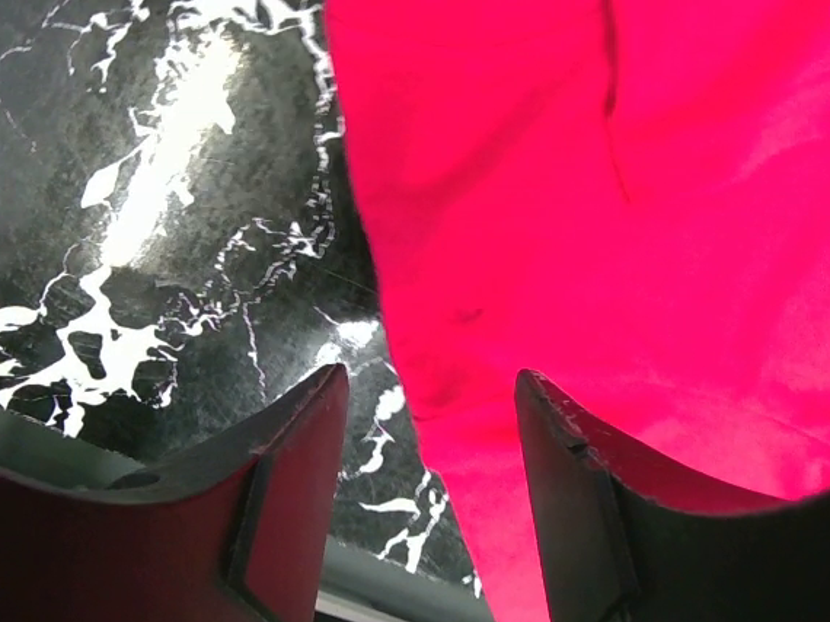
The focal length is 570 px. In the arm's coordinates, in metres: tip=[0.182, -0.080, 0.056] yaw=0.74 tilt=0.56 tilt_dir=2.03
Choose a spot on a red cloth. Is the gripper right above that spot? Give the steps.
Red cloth: pixel (683, 251)
Where the gripper would land: (408, 326)
Error right in the picture ≈ 0.101 m
Error up in the picture ≈ 0.023 m
Picture right, in the arm's axes = (cos(yaw), sin(yaw)) = (cos(0.74), sin(0.74)) = (0.738, 0.674)
Picture up, in the arm's axes = (-sin(yaw), cos(yaw)) = (-0.674, 0.738)
Move = error right × picture right + error up × picture up = 0.101 × (0.738, 0.674) + 0.023 × (-0.674, 0.738) = (0.059, 0.085) m
New position = tip + move = (0.182, -0.080) + (0.059, 0.085) = (0.241, 0.005) m
Distance to move = √(0.059² + 0.085²) = 0.103 m
Lined up (within 0.02 m)? 0.103 ≥ 0.02, so no
